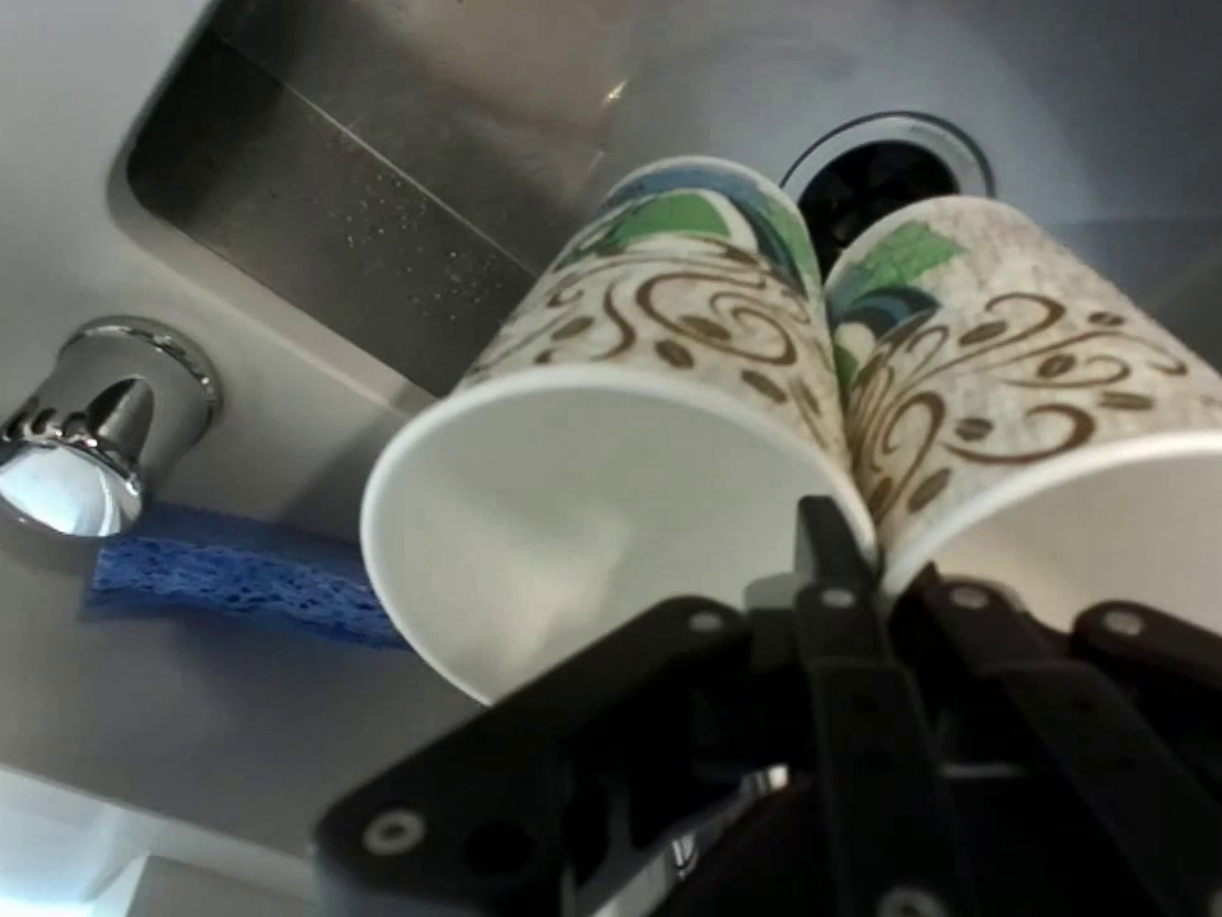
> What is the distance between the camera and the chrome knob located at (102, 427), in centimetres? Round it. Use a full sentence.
The camera is separated from the chrome knob located at (102, 427) by 26 centimetres.
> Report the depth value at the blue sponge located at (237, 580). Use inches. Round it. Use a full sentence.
The camera sees the blue sponge located at (237, 580) at a depth of 11 inches.
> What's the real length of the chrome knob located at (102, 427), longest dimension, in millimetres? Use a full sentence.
The maximum extent of the chrome knob located at (102, 427) is roughly 68 millimetres.
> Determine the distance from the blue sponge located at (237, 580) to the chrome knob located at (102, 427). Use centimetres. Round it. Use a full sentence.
The distance from the blue sponge located at (237, 580) to the chrome knob located at (102, 427) is 6 centimetres.
